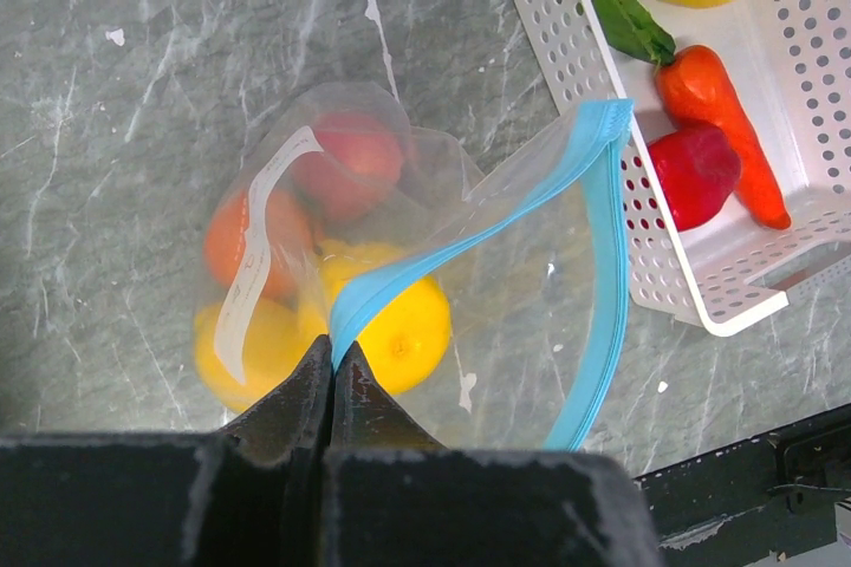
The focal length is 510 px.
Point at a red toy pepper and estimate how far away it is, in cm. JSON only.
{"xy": [695, 158], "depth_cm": 34.6}
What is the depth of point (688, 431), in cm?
44.3
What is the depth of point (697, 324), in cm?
34.3
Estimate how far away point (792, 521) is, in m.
0.466
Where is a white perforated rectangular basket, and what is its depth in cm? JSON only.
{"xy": [785, 41], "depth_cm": 40.0}
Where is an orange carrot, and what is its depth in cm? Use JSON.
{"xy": [695, 88], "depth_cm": 37.3}
